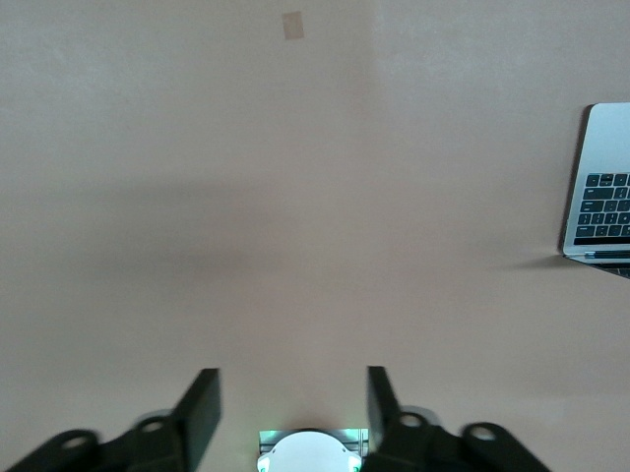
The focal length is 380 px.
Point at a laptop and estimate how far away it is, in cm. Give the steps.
Position in the image: (596, 240)
Edge pixels: (596, 104), (596, 266)
Apparent size = 266 - 104 = 162 px
Actual size ≈ 23.1 cm
Depth = focal length * actual size / apparent size = 380 * 23.1 / 162 = 54.2 cm
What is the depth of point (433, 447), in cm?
10.4
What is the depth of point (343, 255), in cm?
55.9
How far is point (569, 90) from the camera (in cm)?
48.7
